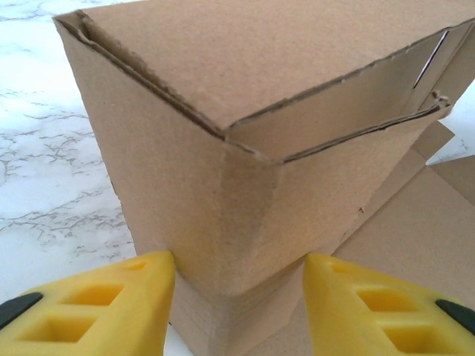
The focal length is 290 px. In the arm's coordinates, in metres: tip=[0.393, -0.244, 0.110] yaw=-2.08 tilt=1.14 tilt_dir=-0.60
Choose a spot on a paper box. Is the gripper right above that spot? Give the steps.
Paper box: at (223, 111)
Where the gripper would land: (239, 267)
Error right in the image ≈ -0.015 m
Error up in the image ≈ 0.005 m
Image right, in the arm's axes = (cos(yaw), sin(yaw)) = (cos(-2.08), sin(-2.08)) = (-0.487, -0.873)
Image up, in the arm's axes = (-sin(yaw), cos(yaw)) = (0.873, -0.487)
Move = error right × image right + error up × image up = -0.015 × (-0.487, -0.873) + 0.005 × (0.873, -0.487) = (0.012, 0.011) m
New position = tip + move = (0.393, -0.244) + (0.012, 0.011) = (0.405, -0.233) m
Length of the move = √(0.012² + 0.011²) = 0.016 m
Lined up (within 0.02 m)? 0.016 < 0.02, so yes
